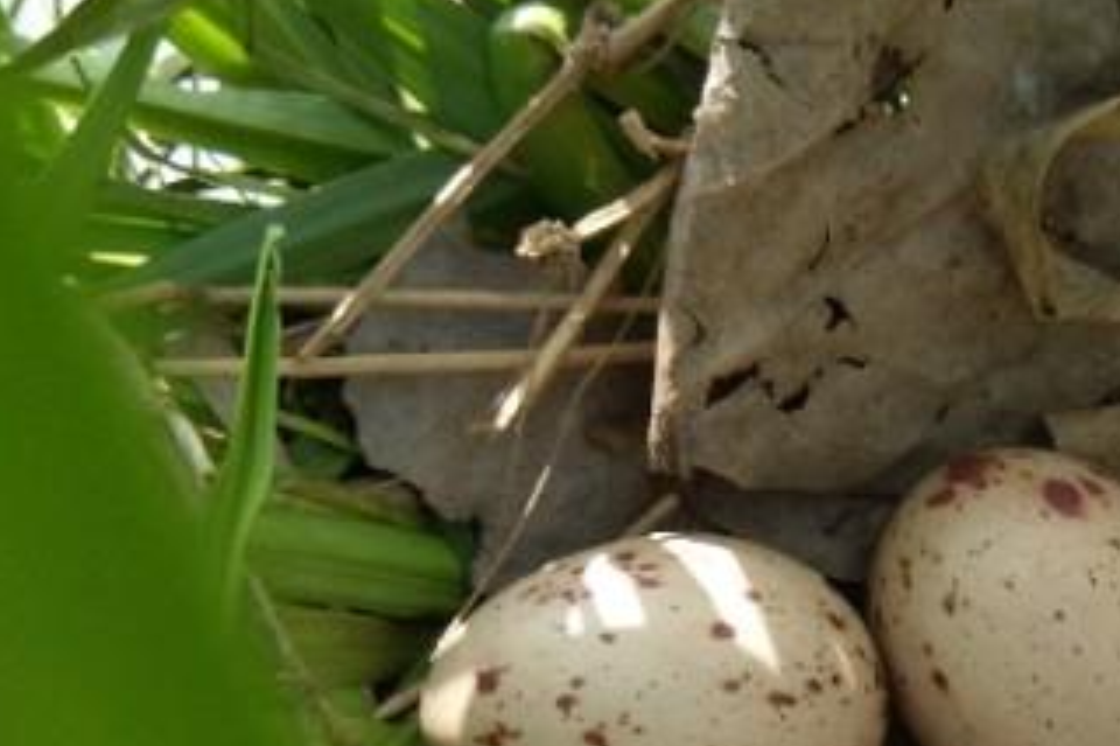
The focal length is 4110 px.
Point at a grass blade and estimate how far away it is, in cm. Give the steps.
Location: (250, 432)
Endpoints: (229, 604), (274, 239)
Size in pixels = sqrt((274 - 229)^2 + (604 - 239)^2) = 368 px
Physical size: about 3.2 cm
Depth = focal length * physical size / size in pixels = 4110 * 3.2 / 368 = 35.7 cm
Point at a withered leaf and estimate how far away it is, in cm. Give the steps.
Location: (460, 429)
Endpoints: (397, 281), (600, 544)
Size in pixels = sqrt((600 - 397)^2 + (544 - 281)^2) = 332 px
Physical size: about 3.5 cm
Depth = focal length * physical size / size in pixels = 4110 * 3.5 / 332 = 43.3 cm
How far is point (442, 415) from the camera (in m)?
0.429
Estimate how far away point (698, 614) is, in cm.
41.9
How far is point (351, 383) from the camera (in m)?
0.429
